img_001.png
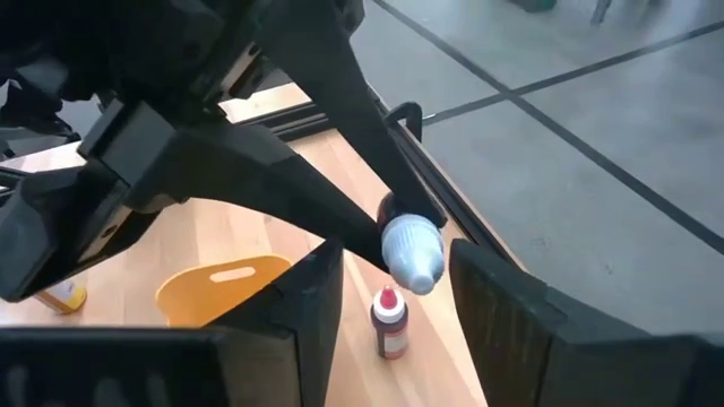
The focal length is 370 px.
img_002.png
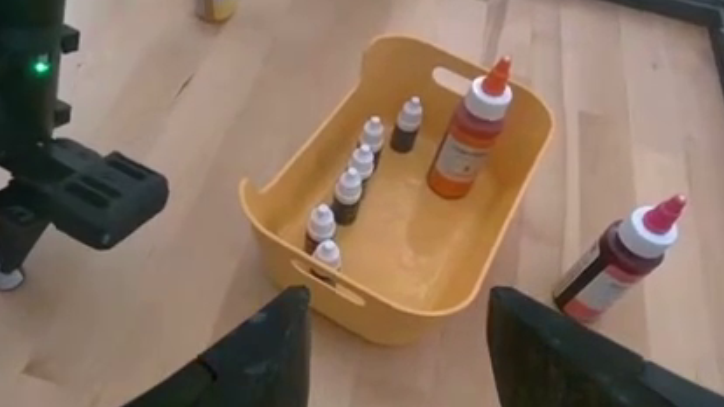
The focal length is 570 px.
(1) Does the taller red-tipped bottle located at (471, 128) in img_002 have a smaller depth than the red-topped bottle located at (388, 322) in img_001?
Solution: no
